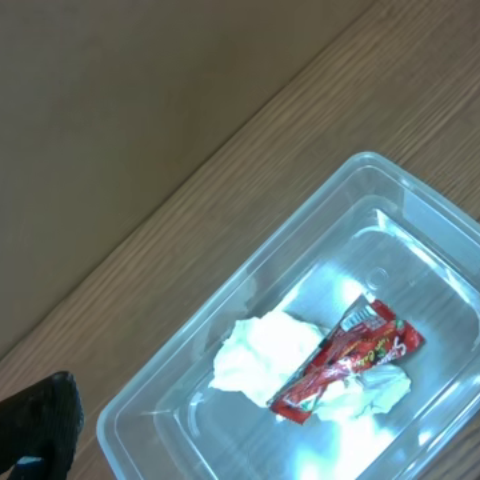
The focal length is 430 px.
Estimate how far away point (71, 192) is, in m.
0.406
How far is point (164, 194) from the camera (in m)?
0.498
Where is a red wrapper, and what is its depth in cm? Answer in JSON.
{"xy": [371, 339], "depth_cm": 36.2}
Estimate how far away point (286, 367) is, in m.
0.381
